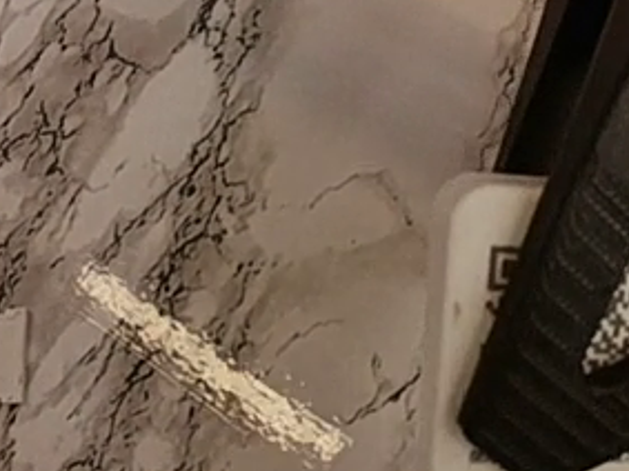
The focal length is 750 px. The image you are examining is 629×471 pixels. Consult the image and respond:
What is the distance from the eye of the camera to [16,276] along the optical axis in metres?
0.21

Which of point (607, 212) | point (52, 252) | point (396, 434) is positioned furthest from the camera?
point (52, 252)

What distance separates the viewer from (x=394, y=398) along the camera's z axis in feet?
0.63

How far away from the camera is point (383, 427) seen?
0.621 feet

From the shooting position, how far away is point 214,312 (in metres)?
0.20

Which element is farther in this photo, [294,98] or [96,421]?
[294,98]

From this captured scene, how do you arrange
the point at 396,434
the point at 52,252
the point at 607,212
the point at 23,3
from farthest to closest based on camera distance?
1. the point at 23,3
2. the point at 52,252
3. the point at 396,434
4. the point at 607,212

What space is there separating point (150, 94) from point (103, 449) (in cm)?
10.5

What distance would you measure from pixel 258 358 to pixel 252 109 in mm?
73

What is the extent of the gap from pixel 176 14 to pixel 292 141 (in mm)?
61

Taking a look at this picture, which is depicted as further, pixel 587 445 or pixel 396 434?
pixel 396 434

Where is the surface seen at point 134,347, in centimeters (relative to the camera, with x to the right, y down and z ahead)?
(-4.9, 3.0, 20.0)

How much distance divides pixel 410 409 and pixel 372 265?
40 millimetres

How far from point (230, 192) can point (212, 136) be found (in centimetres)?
1.9

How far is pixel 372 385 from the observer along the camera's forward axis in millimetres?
193

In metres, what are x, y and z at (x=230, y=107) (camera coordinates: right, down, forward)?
(-0.025, -0.038, 0.221)

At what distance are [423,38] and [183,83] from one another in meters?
0.07

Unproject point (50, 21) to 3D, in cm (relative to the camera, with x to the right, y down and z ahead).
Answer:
(-9.0, -7.1, 23.6)

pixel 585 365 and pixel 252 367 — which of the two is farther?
pixel 252 367

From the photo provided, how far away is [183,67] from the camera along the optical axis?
0.743 ft

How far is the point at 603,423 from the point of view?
8.2 centimetres

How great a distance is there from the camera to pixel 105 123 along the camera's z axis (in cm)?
22.2

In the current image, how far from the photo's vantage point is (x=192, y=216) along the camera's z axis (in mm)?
211
